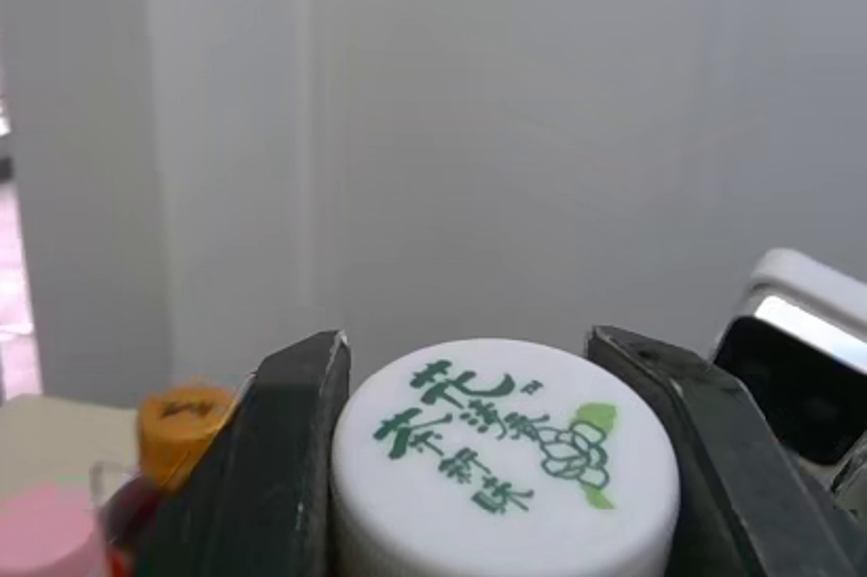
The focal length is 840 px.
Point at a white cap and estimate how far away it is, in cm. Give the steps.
Position in the image: (508, 482)
Opposite edges: (337, 531), (671, 531)
Span in the image = 671 − 337 = 334 px
Actual span ≈ 2.8 cm
Distance = focal length × actual span ÷ span in the image = 840 × 2.8 ÷ 334 = 7.0 cm
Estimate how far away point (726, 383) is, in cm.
8.0
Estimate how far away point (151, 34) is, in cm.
84.1
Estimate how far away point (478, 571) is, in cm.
6.4
